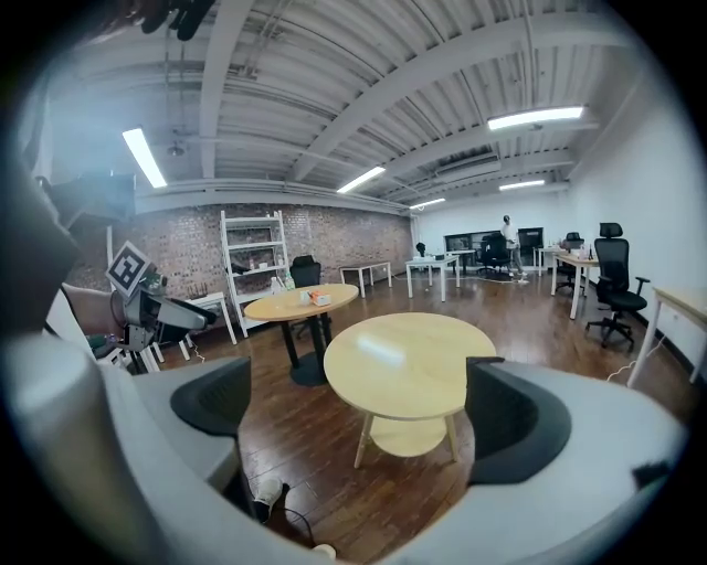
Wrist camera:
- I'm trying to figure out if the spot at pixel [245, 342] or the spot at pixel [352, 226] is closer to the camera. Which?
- The spot at pixel [245, 342].
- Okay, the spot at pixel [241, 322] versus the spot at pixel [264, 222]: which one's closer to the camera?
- The spot at pixel [241, 322].
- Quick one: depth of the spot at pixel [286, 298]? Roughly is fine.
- ~1.1 metres.
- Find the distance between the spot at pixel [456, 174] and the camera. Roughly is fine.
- ~3.1 metres.
